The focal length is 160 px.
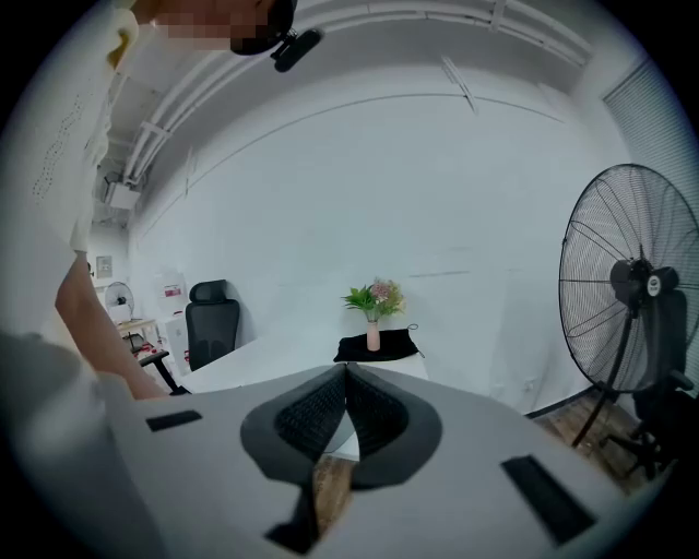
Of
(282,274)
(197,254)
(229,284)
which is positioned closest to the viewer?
(282,274)

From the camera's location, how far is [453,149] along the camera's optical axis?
616 millimetres

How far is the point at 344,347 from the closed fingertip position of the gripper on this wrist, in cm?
61.8

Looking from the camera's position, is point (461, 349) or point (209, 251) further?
point (209, 251)

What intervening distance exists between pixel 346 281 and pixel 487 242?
2.320 feet

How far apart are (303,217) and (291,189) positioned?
200mm

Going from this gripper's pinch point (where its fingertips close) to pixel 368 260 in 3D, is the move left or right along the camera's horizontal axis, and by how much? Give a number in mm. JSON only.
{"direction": "right", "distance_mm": 98}

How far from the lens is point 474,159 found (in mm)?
597

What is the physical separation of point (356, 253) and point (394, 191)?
1.163 feet

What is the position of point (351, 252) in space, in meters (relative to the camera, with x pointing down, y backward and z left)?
(-0.140, -0.793, -0.008)

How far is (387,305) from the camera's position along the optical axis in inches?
25.33

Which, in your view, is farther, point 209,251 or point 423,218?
point 209,251

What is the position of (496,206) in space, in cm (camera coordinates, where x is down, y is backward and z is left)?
(-36.0, -59.9, -70.7)

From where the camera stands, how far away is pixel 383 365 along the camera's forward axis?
0.564 metres

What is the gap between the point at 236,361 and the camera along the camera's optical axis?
612 mm

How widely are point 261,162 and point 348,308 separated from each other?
43.03 inches

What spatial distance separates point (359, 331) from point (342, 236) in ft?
1.592

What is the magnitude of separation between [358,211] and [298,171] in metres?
0.442

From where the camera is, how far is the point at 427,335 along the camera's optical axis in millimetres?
736

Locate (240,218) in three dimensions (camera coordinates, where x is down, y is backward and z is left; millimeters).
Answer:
(-418, -947, 723)

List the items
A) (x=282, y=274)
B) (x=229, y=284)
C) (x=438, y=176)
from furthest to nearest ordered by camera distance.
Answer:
(x=229, y=284), (x=282, y=274), (x=438, y=176)

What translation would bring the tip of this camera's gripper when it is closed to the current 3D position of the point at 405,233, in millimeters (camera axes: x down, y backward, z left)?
(-277, -617, -267)

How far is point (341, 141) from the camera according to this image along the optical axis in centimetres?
74.7

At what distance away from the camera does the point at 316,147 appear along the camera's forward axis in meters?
0.782

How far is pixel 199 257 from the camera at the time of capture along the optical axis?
1102 millimetres

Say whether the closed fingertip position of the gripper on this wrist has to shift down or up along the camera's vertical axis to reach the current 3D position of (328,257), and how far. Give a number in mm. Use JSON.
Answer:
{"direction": "up", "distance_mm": 177}

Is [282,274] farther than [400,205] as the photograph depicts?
Yes
